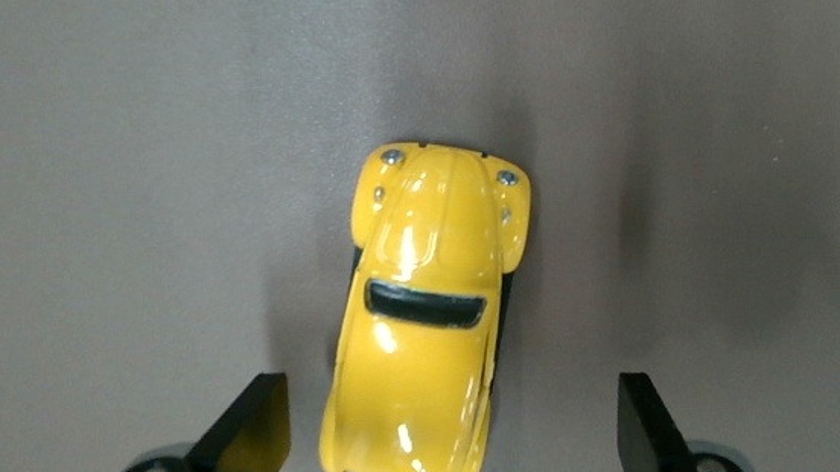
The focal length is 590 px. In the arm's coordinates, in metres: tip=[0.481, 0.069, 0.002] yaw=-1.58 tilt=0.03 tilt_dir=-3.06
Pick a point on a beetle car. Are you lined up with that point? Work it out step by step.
Beetle car: pixel (428, 312)
Where the gripper would land: (454, 388)
Error right in the image: about -0.004 m
Error up in the image: about 0.029 m
Image right, in the arm's axes = (cos(yaw), sin(yaw)) = (cos(-1.58), sin(-1.58)) = (-0.009, -1.000)
Image up, in the arm's axes = (-sin(yaw), cos(yaw)) = (1.000, -0.009)
Move = error right * image right + error up * image up = -0.004 * (-0.009, -1.000) + 0.029 * (1.000, -0.009) = (0.029, 0.004) m
New position = tip + move = (0.481, 0.069) + (0.029, 0.004) = (0.510, 0.073) m
Length of the move = sqrt(0.029^2 + 0.004^2) = 0.029 m
Lined up (within 0.02 m)? 0.029 >= 0.02, so no
